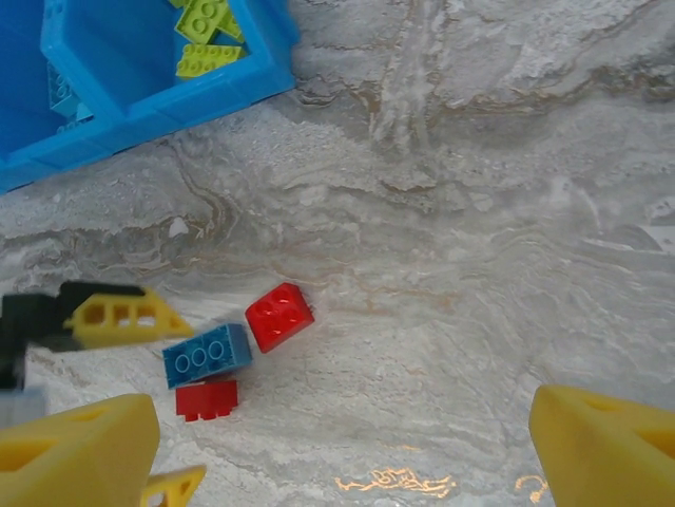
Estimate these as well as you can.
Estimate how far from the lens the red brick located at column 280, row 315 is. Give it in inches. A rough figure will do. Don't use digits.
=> eleven inches
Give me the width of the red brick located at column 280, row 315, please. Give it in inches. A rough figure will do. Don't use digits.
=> two inches
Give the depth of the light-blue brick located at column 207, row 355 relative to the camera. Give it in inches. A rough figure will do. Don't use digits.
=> twelve inches
